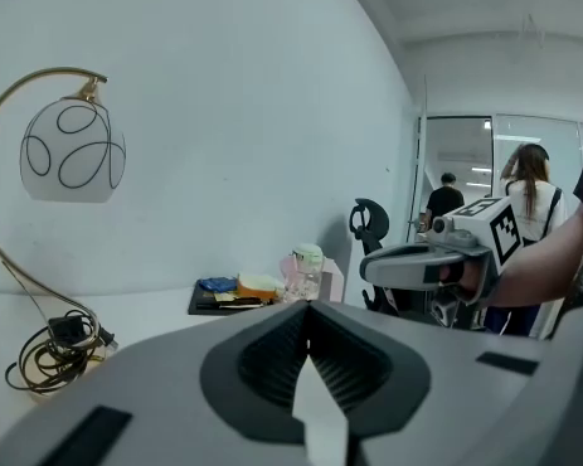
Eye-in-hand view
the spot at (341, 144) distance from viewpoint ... 0.811 meters
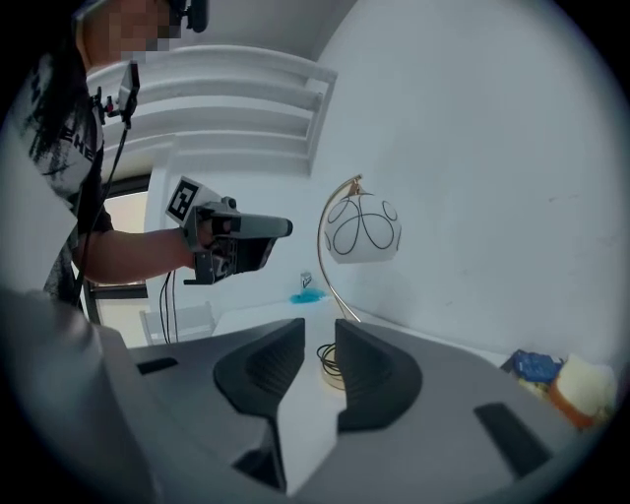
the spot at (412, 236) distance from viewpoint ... 0.376 meters
